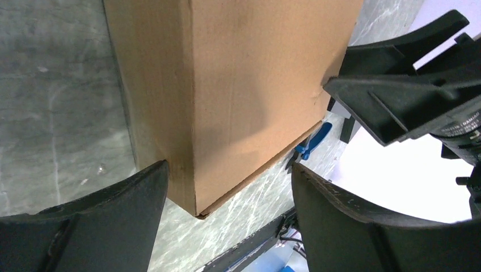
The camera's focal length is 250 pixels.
Distance between end-effector fingertips and the box located at (227, 62)?
[A] 6.5 centimetres
[B] 2.6 centimetres
[C] 4.1 centimetres
[A] 6.5 centimetres
